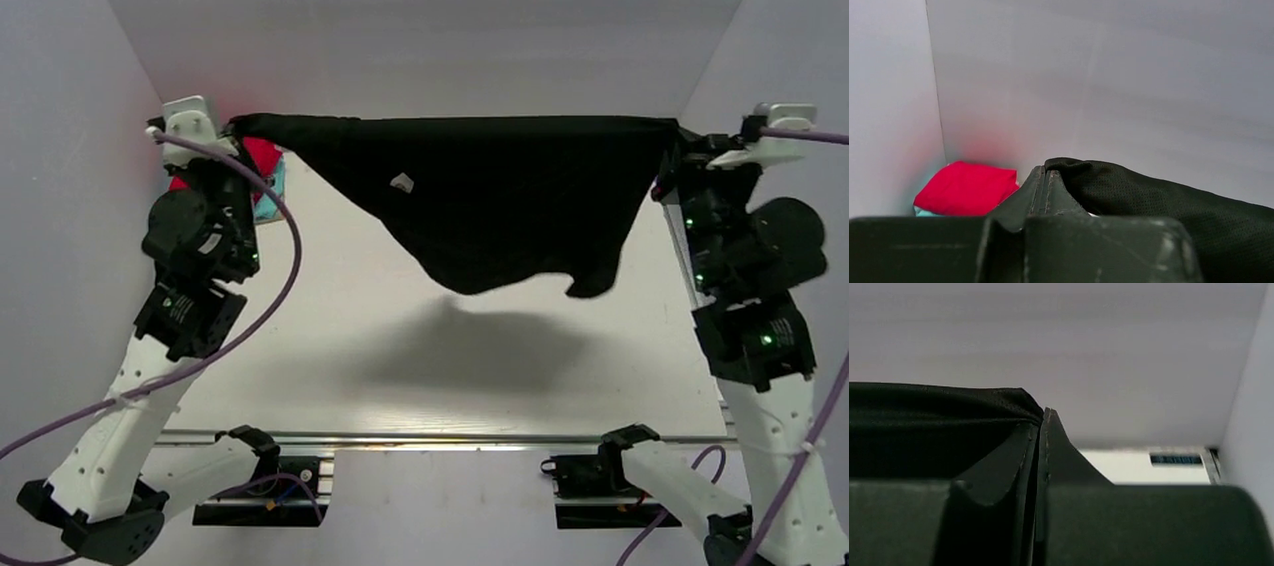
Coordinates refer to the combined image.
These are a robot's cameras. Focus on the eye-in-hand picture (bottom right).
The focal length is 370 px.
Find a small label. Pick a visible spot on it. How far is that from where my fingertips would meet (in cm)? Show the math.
Where the fingertips would meet: at (1042, 418), depth ≈ 14.9 cm
Small label: at (1175, 459), depth ≈ 80.7 cm
Ahead = object depth − fingertip depth = 80.7 − 14.9 = 65.8 cm
Right of the fingertips ≈ 26.5 cm
Down from the fingertips ≈ 16.4 cm
Distance = √(ahead² + right² + down²) = √(65.8² + 26.5² + 16.4²) = 72.8 cm
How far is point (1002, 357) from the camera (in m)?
0.739
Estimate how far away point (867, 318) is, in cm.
70.7
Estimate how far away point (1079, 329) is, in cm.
69.5
